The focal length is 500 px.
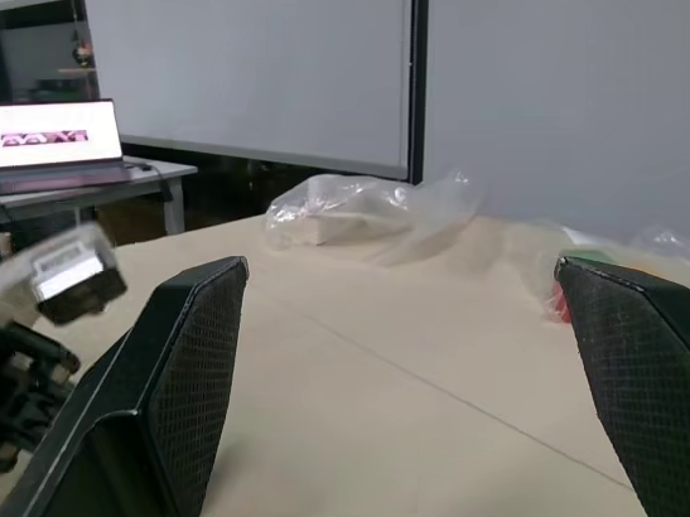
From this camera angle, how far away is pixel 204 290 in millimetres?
78

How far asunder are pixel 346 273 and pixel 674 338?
466mm

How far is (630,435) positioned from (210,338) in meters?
0.07

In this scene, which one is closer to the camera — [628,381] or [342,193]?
[628,381]

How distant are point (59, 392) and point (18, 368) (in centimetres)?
2.3

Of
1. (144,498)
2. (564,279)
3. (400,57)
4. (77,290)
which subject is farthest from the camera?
(400,57)

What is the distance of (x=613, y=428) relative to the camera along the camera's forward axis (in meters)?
0.08

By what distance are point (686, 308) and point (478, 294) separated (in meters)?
0.40

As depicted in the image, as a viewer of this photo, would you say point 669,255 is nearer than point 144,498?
No

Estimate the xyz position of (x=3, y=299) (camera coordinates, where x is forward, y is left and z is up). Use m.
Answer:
(0.210, 0.148, -0.018)

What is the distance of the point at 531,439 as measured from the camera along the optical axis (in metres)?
0.28

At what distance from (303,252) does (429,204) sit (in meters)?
0.18

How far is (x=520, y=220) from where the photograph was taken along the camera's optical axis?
2.837 feet

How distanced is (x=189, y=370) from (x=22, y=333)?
0.642 ft

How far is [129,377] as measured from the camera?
0.06 meters

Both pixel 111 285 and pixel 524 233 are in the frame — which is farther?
pixel 524 233

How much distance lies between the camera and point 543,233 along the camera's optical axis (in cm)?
59.2

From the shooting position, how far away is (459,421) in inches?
11.66

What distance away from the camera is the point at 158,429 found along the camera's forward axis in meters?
0.06

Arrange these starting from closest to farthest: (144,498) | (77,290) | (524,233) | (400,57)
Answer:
(144,498) < (77,290) < (524,233) < (400,57)

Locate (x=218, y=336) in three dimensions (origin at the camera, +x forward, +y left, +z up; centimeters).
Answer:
(8.2, 2.1, -1.3)

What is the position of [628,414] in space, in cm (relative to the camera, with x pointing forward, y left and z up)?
(7.8, -4.4, -2.4)

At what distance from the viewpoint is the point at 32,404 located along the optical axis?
0.22 m
